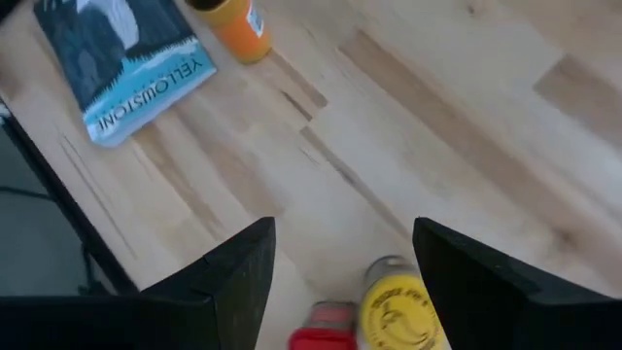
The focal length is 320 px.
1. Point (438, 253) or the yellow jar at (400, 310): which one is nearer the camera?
Point (438, 253).
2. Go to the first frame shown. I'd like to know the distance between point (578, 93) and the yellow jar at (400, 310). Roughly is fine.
25 cm.
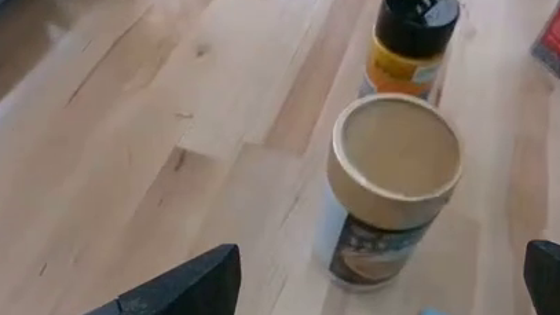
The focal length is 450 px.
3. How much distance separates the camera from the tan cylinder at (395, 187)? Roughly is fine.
17 cm.
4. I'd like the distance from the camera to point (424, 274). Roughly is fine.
27 cm.
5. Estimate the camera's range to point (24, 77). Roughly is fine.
36 cm.
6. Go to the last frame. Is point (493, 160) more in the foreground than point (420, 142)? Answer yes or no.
No.
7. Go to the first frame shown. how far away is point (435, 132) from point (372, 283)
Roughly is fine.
16 cm.
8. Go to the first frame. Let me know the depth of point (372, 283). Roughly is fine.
19 cm.
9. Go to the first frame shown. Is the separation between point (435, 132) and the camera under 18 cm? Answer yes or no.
No.
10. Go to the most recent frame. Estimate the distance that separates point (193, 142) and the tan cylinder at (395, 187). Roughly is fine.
19 cm.
